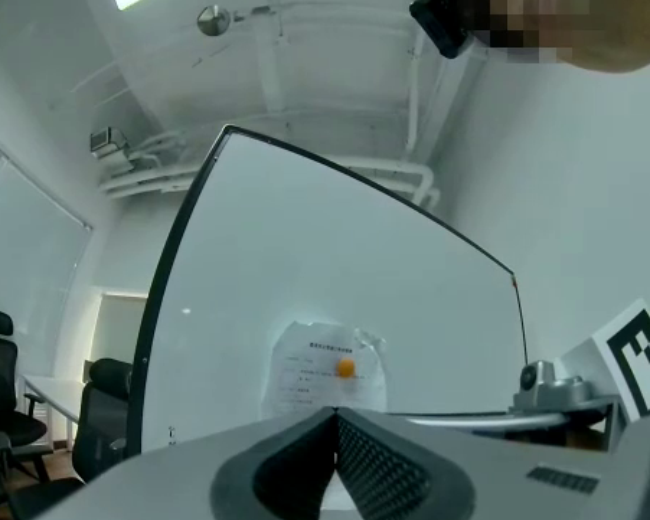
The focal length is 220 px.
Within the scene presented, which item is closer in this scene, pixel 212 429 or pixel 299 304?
pixel 212 429

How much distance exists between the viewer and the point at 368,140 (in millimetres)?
2240

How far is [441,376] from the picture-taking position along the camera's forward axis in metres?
0.39

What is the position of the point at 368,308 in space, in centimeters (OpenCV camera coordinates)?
(7.8, 8.7, 37.6)

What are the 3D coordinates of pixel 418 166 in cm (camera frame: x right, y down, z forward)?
(73.2, -76.7, 163.2)

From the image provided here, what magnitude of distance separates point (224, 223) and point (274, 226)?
0.08 metres

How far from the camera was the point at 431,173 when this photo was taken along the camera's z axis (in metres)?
1.62

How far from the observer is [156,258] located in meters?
1.90

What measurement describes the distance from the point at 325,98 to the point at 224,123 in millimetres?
1108

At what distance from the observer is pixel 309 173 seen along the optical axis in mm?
449

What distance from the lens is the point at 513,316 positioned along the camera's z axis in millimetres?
673

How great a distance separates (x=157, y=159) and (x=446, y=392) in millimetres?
2723

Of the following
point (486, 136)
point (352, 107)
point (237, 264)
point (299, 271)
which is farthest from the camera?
point (352, 107)

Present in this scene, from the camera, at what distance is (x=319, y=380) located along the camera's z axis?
28.7cm

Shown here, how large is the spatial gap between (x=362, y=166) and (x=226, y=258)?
1.63 metres

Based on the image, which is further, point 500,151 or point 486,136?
point 486,136

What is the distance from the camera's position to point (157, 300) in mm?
241

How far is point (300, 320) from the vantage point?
0.31 metres

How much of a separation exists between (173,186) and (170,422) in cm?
237.8

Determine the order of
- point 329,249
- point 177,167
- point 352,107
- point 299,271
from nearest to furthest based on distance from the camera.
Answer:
point 299,271, point 329,249, point 177,167, point 352,107

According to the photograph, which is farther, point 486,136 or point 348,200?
point 486,136

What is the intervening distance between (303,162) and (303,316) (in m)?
0.33

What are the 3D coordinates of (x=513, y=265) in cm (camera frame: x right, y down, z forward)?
(117.2, -1.0, 110.4)
